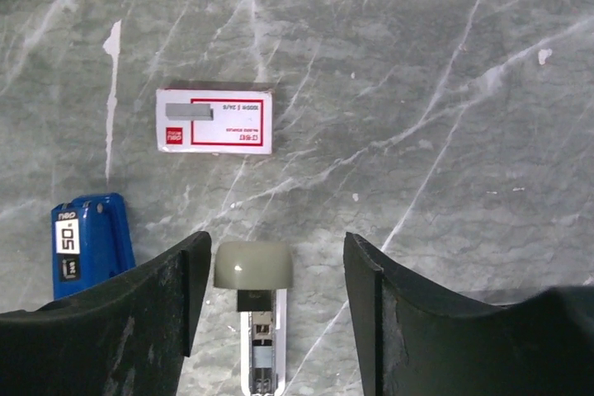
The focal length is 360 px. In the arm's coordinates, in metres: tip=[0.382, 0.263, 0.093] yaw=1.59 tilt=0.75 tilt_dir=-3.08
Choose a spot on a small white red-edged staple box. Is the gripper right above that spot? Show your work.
Small white red-edged staple box: at (209, 120)
Going straight down, the gripper lands at: (276, 241)
Error right in the picture ~ -0.044 m
Error up in the picture ~ 0.055 m
Picture right, in the arm's axes = (cos(yaw), sin(yaw)) = (cos(1.59), sin(1.59)) = (-0.019, 1.000)
Picture up, in the arm's axes = (-sin(yaw), cos(yaw)) = (-1.000, -0.019)
Move = error right * picture right + error up * picture up = -0.044 * (-0.019, 1.000) + 0.055 * (-1.000, -0.019) = (-0.054, -0.045) m
Target = tip + move = (0.382, 0.263) + (-0.054, -0.045) = (0.328, 0.218) m
Length of the move = sqrt((-0.054)**2 + (-0.045)**2) = 0.070 m
Lined up (within 0.02 m)? 0.070 >= 0.02, so no
